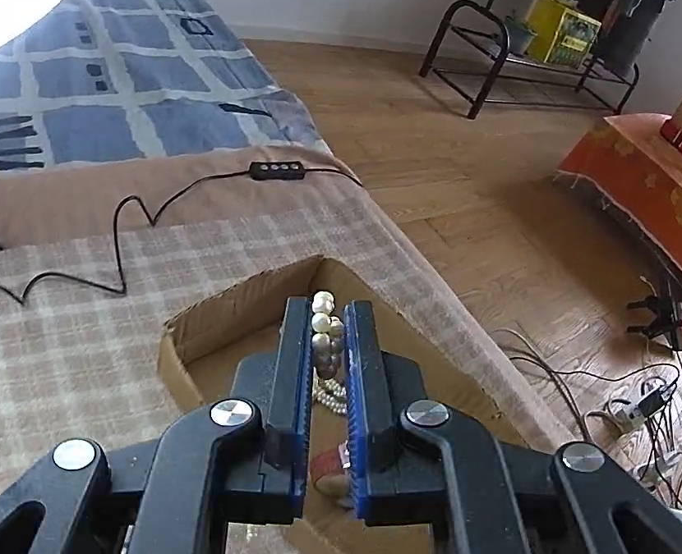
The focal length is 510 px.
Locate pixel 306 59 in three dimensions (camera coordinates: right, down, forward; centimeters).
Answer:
(-12.3, -76.8, 168.0)

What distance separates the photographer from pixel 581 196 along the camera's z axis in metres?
1.643

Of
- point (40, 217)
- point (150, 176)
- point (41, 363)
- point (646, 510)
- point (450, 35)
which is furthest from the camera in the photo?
point (450, 35)

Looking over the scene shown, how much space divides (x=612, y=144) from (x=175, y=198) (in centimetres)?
146.1

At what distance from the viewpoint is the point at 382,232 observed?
1.871ft

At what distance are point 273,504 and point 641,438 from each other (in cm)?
115.2

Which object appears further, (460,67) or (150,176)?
(460,67)

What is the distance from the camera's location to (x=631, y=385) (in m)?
1.057

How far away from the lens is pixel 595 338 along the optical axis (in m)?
1.132

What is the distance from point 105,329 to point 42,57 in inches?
20.59

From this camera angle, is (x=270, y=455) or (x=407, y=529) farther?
(x=407, y=529)

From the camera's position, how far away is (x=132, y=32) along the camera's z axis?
76.5 cm

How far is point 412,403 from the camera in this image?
0.286 feet

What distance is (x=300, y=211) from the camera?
553mm

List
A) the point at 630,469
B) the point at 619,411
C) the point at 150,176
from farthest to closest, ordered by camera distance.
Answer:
the point at 619,411 → the point at 630,469 → the point at 150,176

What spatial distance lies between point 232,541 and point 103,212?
32.5 cm

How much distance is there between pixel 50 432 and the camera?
303 mm

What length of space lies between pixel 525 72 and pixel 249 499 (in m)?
2.745

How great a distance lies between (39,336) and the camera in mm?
346

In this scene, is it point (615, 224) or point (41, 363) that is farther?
point (615, 224)

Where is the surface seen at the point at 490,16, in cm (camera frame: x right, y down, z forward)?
(55.6, -91.8, 159.9)

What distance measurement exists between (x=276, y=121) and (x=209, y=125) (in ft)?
0.348

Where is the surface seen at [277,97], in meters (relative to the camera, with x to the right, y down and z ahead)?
(-0.099, -0.279, 0.751)
